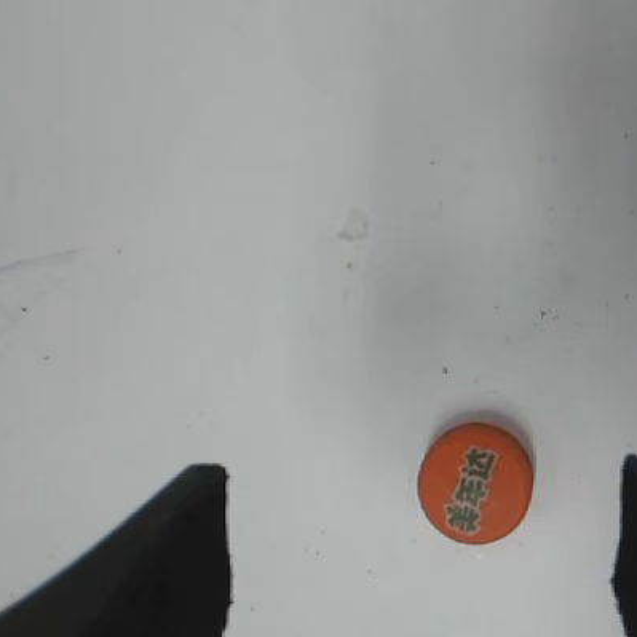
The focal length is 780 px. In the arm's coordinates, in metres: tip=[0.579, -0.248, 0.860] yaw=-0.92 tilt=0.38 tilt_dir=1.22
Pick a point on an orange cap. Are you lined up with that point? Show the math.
Orange cap: at (478, 470)
Where the gripper would land: (485, 420)
Error right in the image ≈ -0.001 m
Error up in the image ≈ -0.012 m
Image right, in the arm's axes = (cos(yaw), sin(yaw)) = (cos(-0.92), sin(-0.92)) = (0.606, -0.796)
Image up, in the arm's axes = (-sin(yaw), cos(yaw)) = (0.796, 0.606)
Move = error right × image right + error up × image up = -0.001 × (0.606, -0.796) + (-0.012) × (0.796, 0.606) = (-0.010, -0.006) m
New position = tip + move = (0.579, -0.248) + (-0.010, -0.006) = (0.569, -0.254) m
Length of the move = √((-0.010)² + (-0.006)²) = 0.012 m
Lined up (within 0.02 m)? 0.012 < 0.02, so yes
